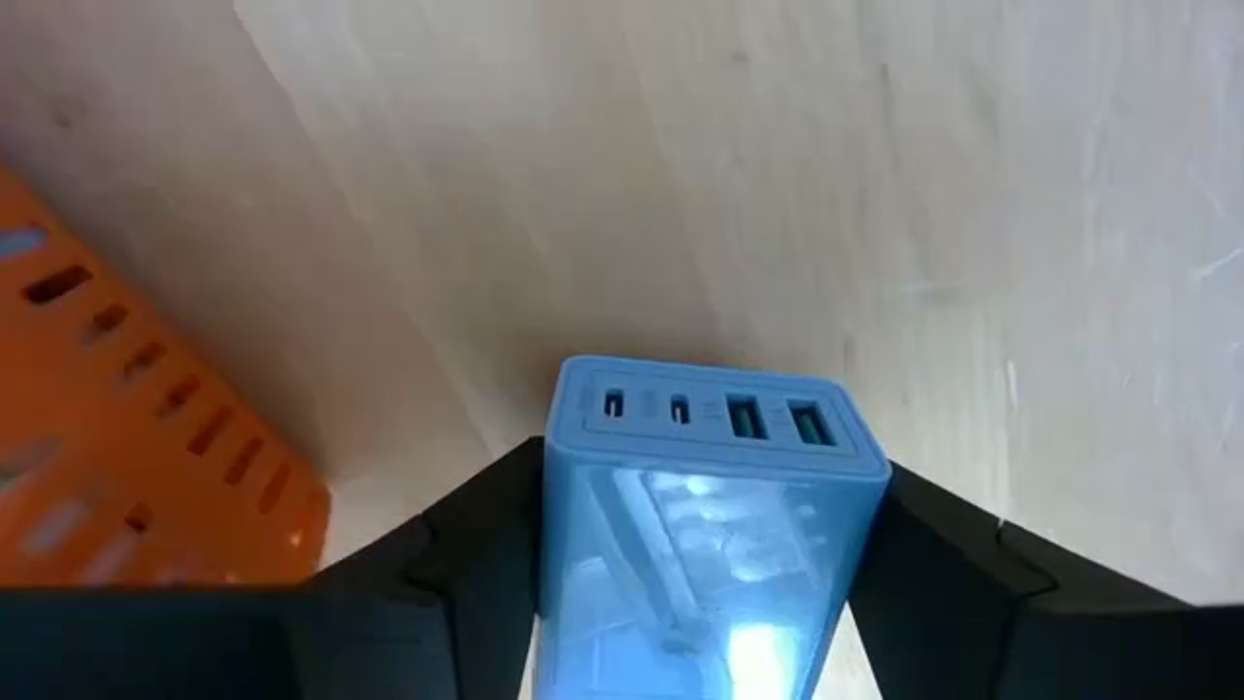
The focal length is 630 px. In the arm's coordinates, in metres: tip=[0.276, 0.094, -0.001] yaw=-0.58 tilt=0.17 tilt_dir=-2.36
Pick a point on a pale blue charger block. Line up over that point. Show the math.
Pale blue charger block: pixel (710, 494)
Where the gripper would land: (685, 466)
Error right in the image ≈ 0.001 m
Error up in the image ≈ 0.016 m (measured parallel to the ground, though from here the point appears below the landing spot)
Image right, in the arm's axes = (cos(yaw), sin(yaw)) = (cos(-0.58), sin(-0.58)) = (0.836, -0.548)
Image up, in the arm's axes = (-sin(yaw), cos(yaw)) = (0.548, 0.836)
Move = error right × image right + error up × image up = 0.001 × (0.836, -0.548) + 0.016 × (0.548, 0.836) = (0.010, 0.013) m
Target = tip + move = (0.276, 0.094) + (0.010, 0.013) = (0.286, 0.107) m
Distance to move = √(0.010² + 0.013²) = 0.016 m
Lined up before the move (within 0.02 m)? 0.016 < 0.02, so yes
